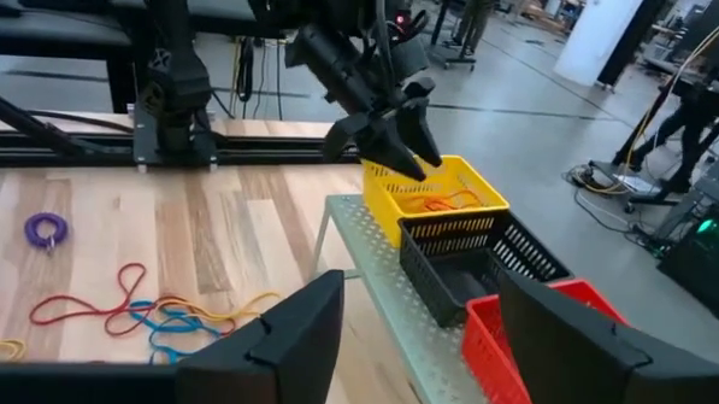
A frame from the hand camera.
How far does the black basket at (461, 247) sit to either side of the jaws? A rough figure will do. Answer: 8 cm to the right
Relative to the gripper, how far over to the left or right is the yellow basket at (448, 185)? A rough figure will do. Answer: 7 cm to the right
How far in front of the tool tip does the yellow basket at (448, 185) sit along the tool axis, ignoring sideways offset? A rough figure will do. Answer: 42 cm
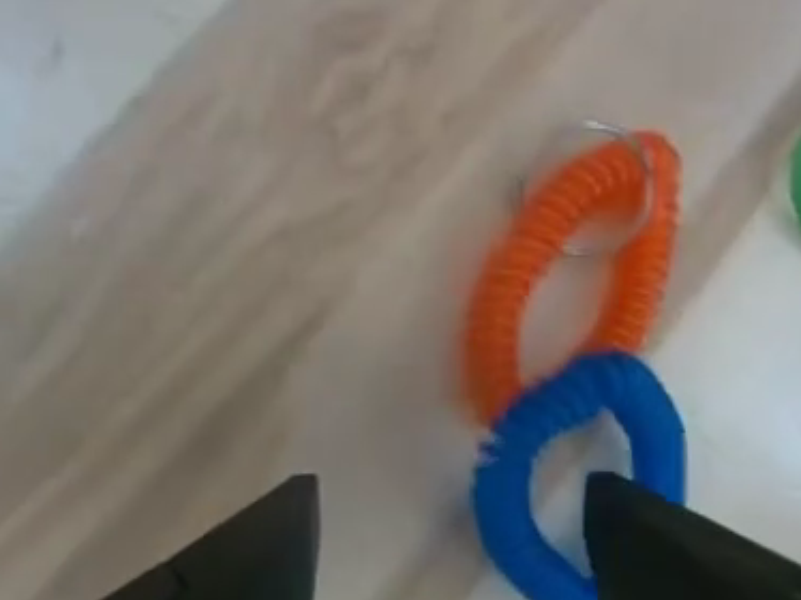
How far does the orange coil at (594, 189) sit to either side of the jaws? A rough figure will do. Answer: 3 cm to the right
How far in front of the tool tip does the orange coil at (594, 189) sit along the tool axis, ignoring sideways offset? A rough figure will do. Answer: 4 cm
